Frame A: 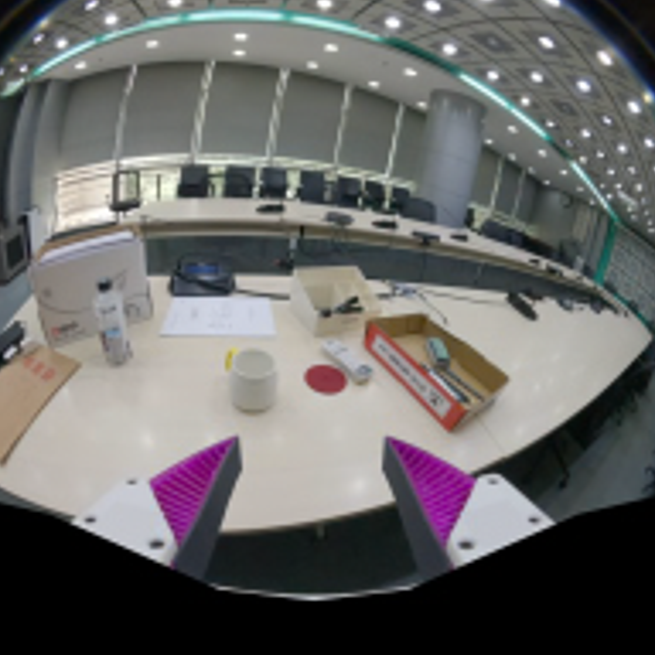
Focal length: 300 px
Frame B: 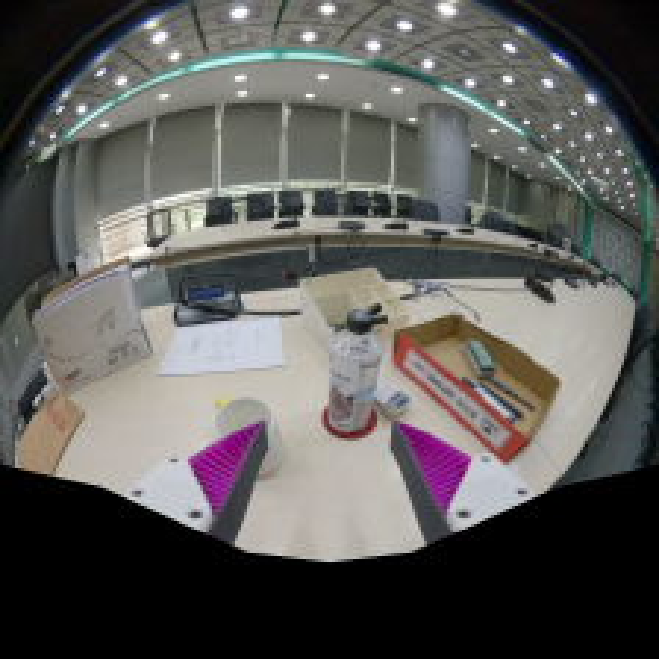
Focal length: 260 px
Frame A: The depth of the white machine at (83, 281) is 20 inches.
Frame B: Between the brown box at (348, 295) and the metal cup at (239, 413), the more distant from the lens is the brown box.
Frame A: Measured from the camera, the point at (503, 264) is 108 inches away.
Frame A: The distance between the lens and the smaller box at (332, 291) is 33 inches.
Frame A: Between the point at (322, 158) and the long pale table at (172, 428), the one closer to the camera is the long pale table at (172, 428).
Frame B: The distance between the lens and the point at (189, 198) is 154 inches.
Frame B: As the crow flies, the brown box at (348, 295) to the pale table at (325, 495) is 17 inches.
